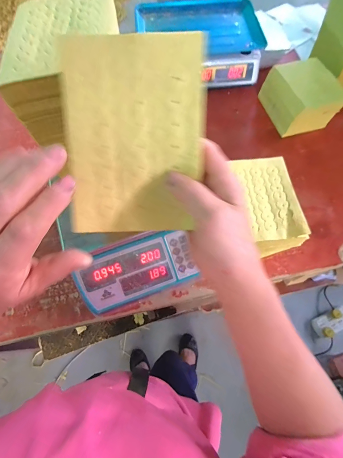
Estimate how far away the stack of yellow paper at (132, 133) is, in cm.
21.3
